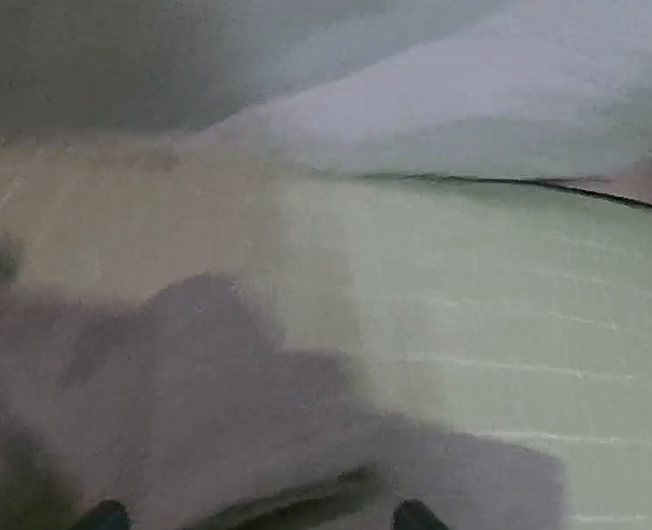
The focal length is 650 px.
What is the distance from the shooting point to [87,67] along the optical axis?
14.78 inches

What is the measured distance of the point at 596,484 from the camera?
0.278 metres

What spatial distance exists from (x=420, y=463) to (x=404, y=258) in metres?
0.173

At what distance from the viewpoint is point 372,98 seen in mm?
422

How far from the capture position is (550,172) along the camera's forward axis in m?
0.482

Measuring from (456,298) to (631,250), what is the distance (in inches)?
7.69

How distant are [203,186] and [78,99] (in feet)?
0.331

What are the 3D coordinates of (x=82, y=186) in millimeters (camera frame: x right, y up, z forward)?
(-160, 55, 417)

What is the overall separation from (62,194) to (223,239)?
0.116 meters

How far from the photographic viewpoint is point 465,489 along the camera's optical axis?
257mm

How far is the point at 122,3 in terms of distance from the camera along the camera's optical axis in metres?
0.354

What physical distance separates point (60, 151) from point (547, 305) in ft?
1.072

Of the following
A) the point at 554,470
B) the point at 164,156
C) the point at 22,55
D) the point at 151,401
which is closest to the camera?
the point at 151,401

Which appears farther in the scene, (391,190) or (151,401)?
(391,190)

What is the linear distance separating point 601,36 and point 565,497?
12.10 inches

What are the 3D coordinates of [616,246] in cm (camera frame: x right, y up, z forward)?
(22.8, 2.0, 48.8)

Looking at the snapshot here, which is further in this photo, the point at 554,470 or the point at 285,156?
the point at 285,156

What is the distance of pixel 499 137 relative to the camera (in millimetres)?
453

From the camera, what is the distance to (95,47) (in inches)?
14.52

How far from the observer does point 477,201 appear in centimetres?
50.6

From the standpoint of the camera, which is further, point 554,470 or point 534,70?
point 534,70

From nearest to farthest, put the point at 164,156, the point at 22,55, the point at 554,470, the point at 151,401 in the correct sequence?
the point at 151,401
the point at 554,470
the point at 22,55
the point at 164,156

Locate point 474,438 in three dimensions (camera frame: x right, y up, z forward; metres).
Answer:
(0.068, -0.076, 0.285)
